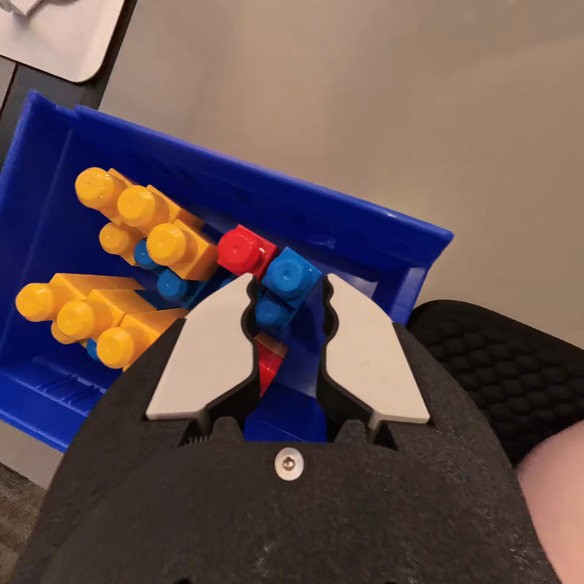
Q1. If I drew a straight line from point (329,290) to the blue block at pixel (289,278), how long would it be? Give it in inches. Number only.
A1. 1.4

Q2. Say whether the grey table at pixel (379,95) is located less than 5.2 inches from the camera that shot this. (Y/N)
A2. N

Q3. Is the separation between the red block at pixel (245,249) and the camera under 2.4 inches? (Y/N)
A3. N

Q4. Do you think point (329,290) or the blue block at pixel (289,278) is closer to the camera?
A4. point (329,290)

